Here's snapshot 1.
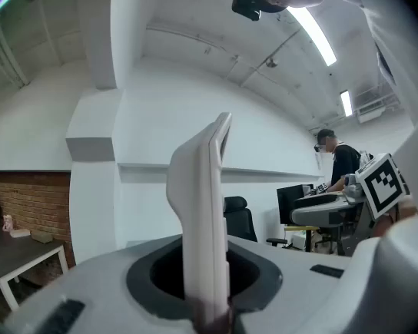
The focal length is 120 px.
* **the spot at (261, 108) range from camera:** 2.13 metres
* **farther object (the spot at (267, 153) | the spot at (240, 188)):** The spot at (267, 153)
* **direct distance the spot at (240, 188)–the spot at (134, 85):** 1.86 metres
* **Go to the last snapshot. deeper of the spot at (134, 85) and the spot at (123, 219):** The spot at (134, 85)
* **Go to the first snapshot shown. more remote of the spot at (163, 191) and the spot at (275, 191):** The spot at (275, 191)
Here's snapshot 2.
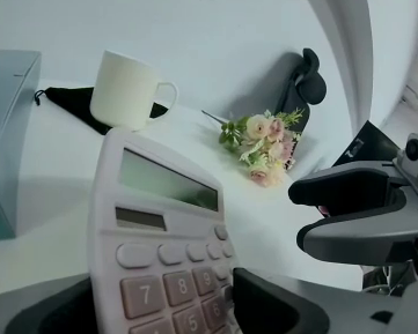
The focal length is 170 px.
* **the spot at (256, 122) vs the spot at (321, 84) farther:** The spot at (321, 84)
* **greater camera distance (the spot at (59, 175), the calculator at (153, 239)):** The spot at (59, 175)
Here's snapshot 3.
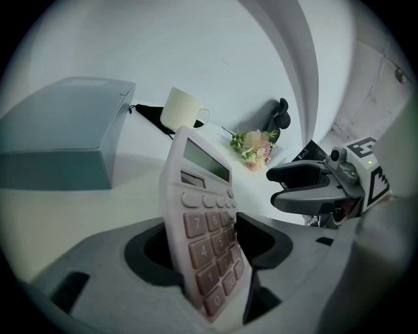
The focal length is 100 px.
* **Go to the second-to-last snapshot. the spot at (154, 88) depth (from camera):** 0.22 metres
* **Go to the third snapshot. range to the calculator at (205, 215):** 0.07 metres
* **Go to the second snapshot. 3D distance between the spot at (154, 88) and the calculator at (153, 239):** 0.20 metres
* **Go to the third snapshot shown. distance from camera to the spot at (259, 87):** 0.46 metres
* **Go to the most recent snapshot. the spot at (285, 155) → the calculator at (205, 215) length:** 2.39 metres
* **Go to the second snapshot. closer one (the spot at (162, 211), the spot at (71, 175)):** The spot at (162, 211)
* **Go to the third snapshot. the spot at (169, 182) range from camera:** 0.06 metres
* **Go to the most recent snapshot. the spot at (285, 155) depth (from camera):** 1.79 metres
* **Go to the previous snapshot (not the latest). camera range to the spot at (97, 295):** 0.05 metres
